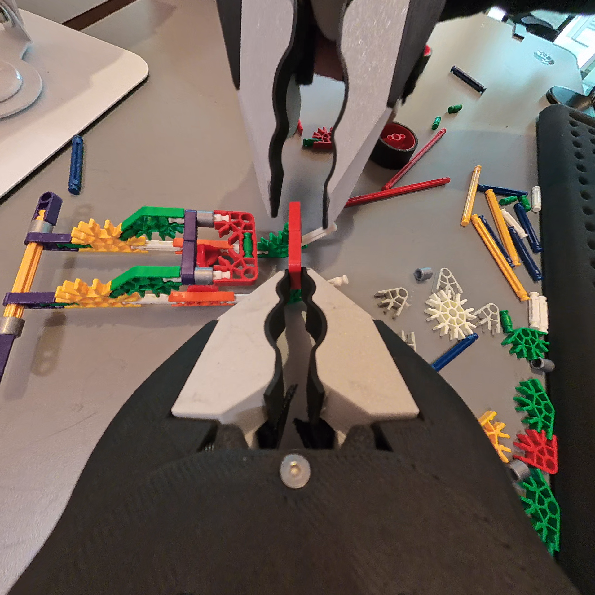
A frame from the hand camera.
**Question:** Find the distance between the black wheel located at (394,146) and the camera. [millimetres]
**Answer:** Close to 239 millimetres.

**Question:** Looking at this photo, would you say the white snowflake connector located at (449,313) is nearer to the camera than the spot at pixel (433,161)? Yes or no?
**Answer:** Yes.

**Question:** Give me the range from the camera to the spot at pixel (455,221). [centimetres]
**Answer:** It's roughly 23.0 centimetres from the lens.

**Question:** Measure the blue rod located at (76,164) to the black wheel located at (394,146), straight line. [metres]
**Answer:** roughly 0.265 metres

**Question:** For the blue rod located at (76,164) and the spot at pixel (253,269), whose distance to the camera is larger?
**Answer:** The blue rod located at (76,164) is more distant.

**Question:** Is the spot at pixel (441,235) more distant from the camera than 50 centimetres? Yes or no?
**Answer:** No.

